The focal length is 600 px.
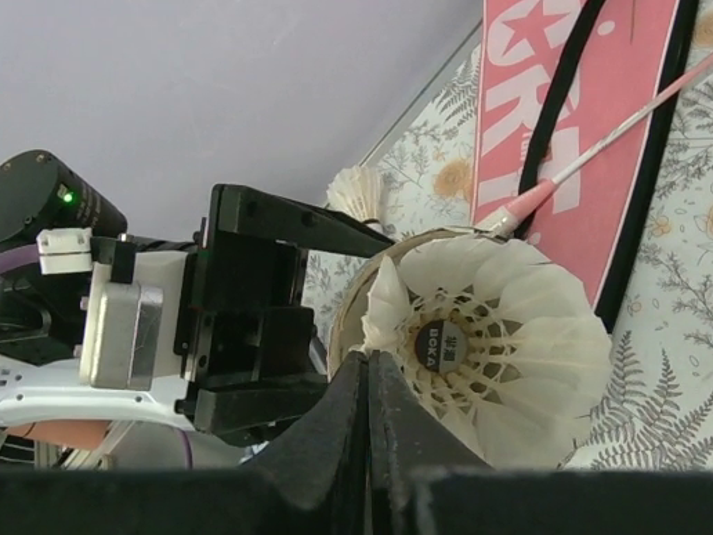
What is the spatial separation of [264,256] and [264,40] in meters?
0.47

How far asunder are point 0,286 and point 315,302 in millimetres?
374

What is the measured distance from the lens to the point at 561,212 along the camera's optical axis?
19.80 inches

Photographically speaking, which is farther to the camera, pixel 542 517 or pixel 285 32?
pixel 285 32

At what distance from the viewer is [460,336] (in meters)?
0.17

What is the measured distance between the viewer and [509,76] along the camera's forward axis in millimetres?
612

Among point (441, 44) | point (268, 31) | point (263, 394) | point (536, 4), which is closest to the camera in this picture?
point (263, 394)

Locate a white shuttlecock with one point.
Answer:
[487, 338]

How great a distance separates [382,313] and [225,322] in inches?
6.56

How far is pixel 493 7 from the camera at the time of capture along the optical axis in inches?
26.32

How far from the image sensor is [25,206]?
0.945ft

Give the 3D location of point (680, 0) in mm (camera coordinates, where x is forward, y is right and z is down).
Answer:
(508, 278, -229)

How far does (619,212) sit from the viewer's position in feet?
1.54

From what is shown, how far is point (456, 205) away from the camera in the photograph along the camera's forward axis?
0.61m

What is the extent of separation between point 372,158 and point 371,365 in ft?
2.13

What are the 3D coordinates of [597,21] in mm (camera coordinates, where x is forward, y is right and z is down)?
(569, 230, -234)

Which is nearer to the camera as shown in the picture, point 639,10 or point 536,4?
point 639,10

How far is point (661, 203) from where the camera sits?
1.513ft
